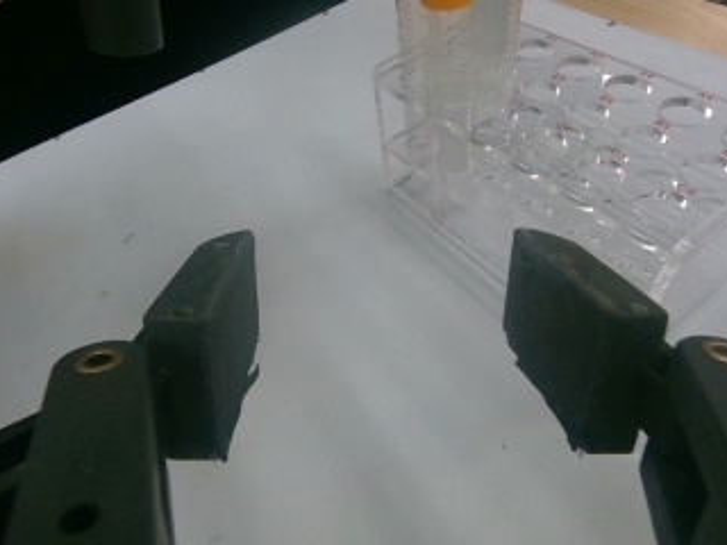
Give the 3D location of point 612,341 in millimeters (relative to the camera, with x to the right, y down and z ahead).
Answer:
(38, 11, 76)

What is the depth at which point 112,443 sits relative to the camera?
5.6 cm

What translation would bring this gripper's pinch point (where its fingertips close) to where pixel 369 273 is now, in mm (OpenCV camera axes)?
(-2, -6, 137)

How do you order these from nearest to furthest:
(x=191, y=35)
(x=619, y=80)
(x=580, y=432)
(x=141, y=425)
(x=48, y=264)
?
(x=141, y=425) < (x=580, y=432) < (x=619, y=80) < (x=48, y=264) < (x=191, y=35)

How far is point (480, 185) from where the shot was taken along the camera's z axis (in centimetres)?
21.5

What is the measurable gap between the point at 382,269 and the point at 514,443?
0.102m

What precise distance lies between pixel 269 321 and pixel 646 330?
186mm

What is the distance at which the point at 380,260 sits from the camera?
25.4 cm

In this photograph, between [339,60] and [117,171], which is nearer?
[117,171]

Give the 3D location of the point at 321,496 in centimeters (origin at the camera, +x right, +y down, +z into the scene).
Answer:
(-1.6, 8.4, 18.5)

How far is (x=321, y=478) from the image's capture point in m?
0.190

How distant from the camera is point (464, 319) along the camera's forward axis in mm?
225

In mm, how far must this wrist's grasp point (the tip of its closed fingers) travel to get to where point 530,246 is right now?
34

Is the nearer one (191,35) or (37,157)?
(37,157)

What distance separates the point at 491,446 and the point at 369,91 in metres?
0.257

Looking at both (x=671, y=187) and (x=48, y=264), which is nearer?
(x=671, y=187)

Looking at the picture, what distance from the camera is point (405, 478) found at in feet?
0.609

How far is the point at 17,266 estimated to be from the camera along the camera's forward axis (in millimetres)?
286

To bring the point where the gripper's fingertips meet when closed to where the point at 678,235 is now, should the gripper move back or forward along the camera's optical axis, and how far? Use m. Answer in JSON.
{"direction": "forward", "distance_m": 0.039}

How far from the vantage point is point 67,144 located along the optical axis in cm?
36.2

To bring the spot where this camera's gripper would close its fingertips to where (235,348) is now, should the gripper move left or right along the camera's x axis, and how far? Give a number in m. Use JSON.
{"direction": "left", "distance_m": 0.028}

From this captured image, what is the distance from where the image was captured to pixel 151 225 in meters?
0.293

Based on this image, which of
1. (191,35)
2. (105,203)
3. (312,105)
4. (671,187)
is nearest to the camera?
(671,187)

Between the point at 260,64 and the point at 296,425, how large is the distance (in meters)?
0.307

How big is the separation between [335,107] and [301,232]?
0.118 meters

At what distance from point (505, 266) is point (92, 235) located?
0.241 meters

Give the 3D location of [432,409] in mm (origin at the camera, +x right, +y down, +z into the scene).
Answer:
(28, 56, 201)
